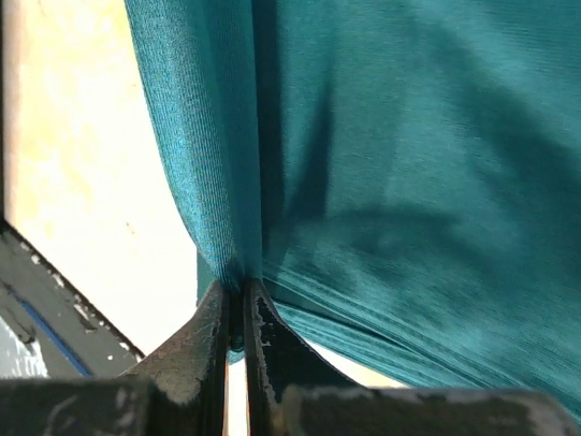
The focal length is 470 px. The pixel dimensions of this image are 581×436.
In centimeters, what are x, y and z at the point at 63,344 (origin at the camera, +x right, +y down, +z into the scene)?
(-16.9, 9.4, 33.0)

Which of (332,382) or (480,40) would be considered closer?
(332,382)

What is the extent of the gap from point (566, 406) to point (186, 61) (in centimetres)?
13.0

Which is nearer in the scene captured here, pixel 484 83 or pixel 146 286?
pixel 484 83

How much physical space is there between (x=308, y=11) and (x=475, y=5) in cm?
4.4

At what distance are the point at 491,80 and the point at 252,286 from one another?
3.07 inches

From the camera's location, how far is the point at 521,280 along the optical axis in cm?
11.6

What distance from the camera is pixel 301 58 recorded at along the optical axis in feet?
0.44

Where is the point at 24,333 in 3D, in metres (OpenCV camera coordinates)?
(-0.222, 0.096, 0.366)

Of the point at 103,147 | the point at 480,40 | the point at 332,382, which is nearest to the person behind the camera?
the point at 332,382

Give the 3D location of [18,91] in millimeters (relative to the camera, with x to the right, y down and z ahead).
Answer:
(-157, -73, 256)

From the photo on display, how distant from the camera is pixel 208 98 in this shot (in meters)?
0.12

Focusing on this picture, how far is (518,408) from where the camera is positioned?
3.3 cm

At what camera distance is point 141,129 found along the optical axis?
7.61 inches

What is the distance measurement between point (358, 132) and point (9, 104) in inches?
9.48

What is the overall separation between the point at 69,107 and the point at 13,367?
330 millimetres

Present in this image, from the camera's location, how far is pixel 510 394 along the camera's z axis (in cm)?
3.4

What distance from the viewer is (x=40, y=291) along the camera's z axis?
32.9 cm

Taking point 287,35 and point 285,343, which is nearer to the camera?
point 285,343

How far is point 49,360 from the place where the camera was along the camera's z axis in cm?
34.9

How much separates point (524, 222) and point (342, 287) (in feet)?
0.19

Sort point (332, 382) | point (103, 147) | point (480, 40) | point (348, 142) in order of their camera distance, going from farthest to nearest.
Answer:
point (103, 147), point (348, 142), point (480, 40), point (332, 382)

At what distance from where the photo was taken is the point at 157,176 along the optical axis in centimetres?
19.6
